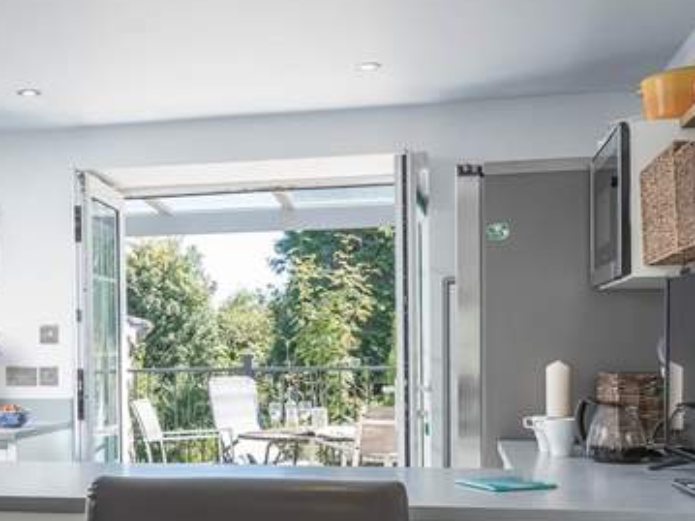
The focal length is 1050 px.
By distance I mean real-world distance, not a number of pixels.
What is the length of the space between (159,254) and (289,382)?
1.80 m

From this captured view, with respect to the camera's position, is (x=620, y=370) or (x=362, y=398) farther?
(x=362, y=398)

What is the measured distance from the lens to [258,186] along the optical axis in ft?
18.8

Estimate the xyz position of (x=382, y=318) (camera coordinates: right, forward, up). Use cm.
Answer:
(28, 996, -57)

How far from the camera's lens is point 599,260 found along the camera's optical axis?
3.38 meters

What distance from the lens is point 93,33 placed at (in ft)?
11.2

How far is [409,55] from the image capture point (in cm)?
386

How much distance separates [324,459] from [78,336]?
393 cm

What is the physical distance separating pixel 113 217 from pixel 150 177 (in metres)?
0.28

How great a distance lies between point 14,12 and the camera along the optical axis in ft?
10.4

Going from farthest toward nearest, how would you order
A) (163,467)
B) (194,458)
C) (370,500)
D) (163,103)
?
1. (194,458)
2. (163,103)
3. (163,467)
4. (370,500)

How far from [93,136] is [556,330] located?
7.80 ft

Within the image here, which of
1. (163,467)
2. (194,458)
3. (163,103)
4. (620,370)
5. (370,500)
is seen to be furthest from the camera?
(194,458)

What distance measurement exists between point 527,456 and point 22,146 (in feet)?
9.50

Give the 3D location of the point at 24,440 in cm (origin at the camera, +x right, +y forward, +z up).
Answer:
(-137, 424, -76)

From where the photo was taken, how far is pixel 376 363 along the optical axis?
9.96m

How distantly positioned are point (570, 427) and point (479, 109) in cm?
191

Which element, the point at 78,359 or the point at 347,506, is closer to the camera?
the point at 347,506

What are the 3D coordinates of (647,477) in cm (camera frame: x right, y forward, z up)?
(68, 249, -51)

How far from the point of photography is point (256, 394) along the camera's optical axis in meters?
8.50

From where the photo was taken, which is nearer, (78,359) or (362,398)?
(78,359)

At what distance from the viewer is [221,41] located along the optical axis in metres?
3.57

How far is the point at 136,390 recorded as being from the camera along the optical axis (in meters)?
9.32
